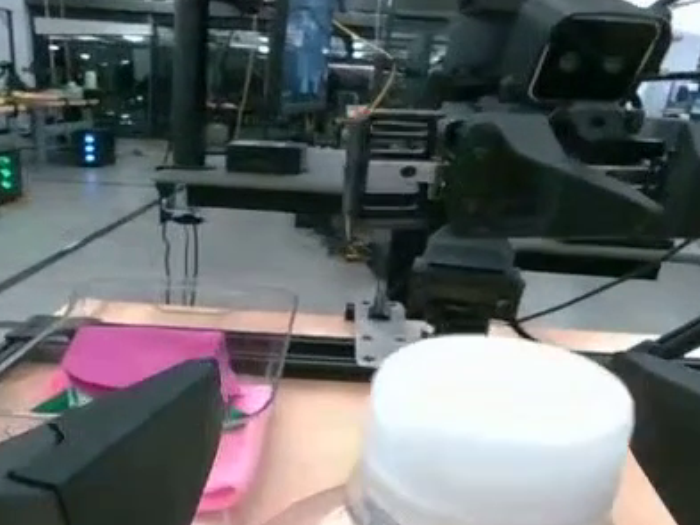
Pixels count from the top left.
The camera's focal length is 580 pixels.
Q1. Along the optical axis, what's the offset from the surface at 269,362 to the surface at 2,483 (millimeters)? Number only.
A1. -459

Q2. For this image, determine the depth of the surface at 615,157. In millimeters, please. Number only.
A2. 230

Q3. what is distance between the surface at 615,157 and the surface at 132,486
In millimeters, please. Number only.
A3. 220

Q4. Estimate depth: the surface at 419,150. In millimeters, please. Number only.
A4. 221

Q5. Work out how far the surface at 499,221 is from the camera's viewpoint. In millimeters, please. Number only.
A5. 216

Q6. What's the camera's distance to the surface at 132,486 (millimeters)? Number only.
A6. 66

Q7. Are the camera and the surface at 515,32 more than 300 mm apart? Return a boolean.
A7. false

